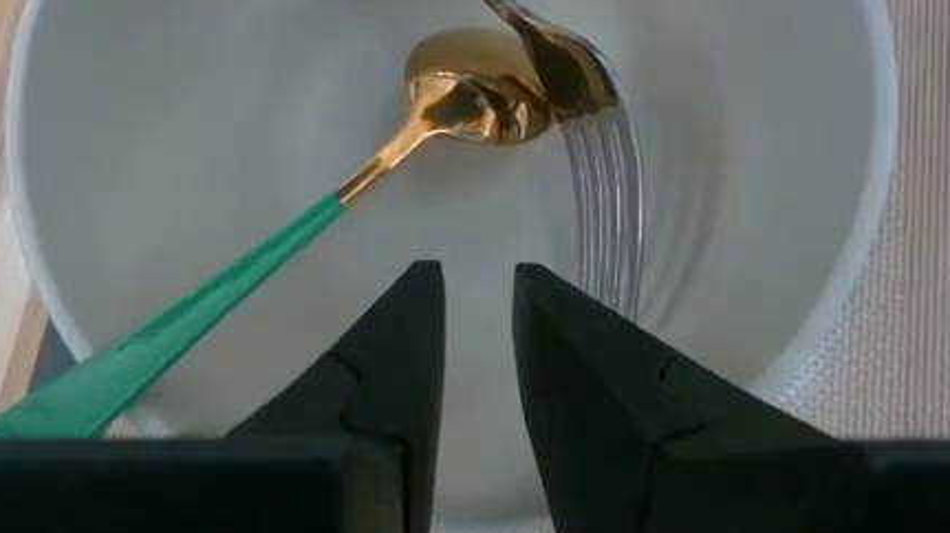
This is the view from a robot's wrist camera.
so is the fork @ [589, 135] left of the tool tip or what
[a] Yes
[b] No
[b]

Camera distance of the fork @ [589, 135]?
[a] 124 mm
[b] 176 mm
[b]

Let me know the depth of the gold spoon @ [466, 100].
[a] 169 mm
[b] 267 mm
[a]

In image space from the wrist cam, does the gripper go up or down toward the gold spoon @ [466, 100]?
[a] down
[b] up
[b]

